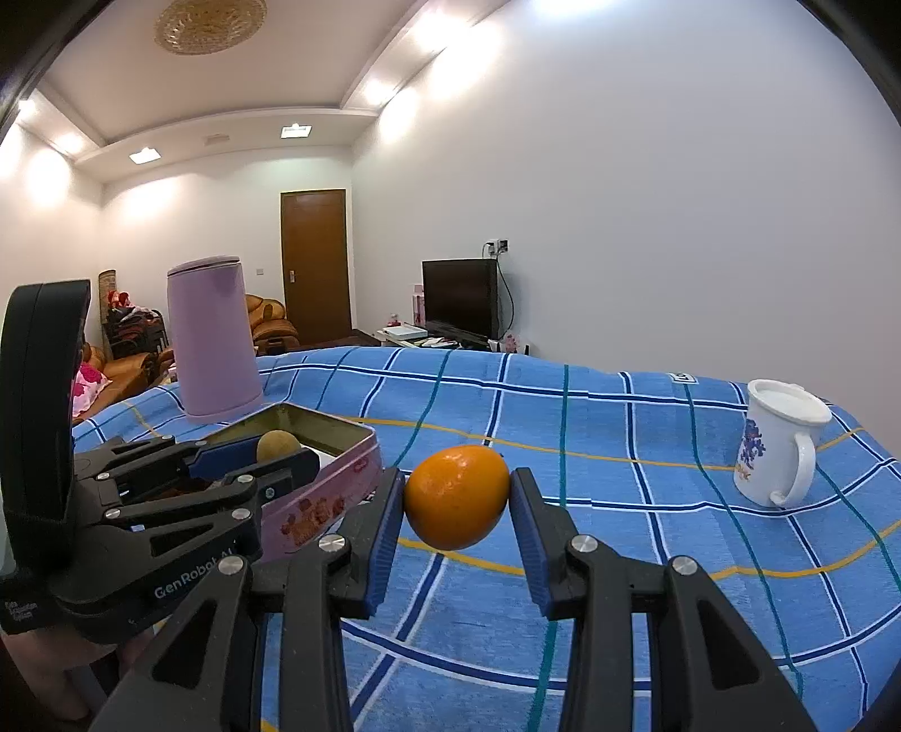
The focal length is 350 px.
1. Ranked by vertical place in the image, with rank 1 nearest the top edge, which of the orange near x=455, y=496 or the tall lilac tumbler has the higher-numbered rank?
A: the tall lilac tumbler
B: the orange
B
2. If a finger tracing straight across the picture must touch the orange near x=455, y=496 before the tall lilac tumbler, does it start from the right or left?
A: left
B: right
B
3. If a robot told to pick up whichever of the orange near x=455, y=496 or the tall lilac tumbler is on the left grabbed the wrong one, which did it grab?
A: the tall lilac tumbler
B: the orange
B
